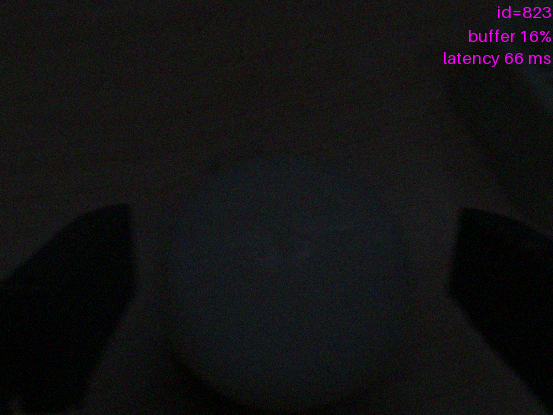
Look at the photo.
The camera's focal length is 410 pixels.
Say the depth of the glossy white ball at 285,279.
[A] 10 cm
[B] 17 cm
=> [A]
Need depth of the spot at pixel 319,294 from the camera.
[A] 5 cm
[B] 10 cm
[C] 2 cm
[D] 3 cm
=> [B]
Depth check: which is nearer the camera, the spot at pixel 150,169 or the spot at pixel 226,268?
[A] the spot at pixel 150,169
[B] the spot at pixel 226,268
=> [B]
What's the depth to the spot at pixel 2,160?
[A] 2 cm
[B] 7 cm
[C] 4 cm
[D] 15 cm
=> [D]
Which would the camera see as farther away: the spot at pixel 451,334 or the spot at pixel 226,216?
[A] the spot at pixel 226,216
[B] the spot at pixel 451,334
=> [B]
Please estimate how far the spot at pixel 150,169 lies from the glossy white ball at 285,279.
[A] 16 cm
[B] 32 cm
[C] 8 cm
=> [C]
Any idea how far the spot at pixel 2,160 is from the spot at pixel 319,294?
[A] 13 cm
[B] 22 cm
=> [A]
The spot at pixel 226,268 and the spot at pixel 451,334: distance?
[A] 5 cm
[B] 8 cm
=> [B]
